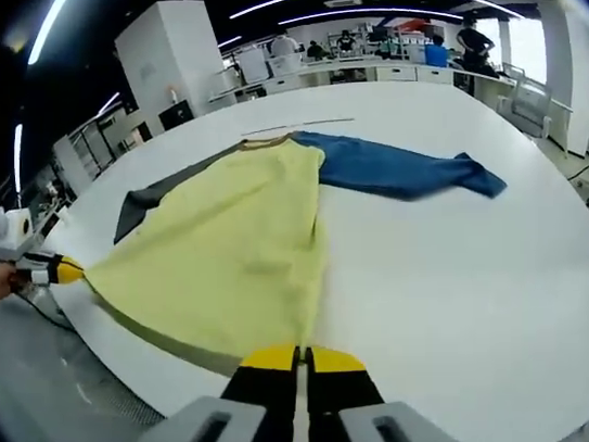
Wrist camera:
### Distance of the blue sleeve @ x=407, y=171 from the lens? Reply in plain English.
The z-distance from the camera to the blue sleeve @ x=407, y=171 is 26.3 cm.

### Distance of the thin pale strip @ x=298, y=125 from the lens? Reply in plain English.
The z-distance from the camera to the thin pale strip @ x=298, y=125 is 51.8 cm.

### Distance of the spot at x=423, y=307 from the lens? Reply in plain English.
The z-distance from the camera to the spot at x=423, y=307 is 14.0 cm.

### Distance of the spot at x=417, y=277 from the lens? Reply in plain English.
The z-distance from the camera to the spot at x=417, y=277 is 16.0 cm.

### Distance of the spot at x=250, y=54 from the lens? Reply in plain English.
The z-distance from the camera to the spot at x=250, y=54 is 193.1 cm.

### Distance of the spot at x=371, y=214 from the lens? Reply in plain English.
The z-distance from the camera to the spot at x=371, y=214 is 22.8 cm.

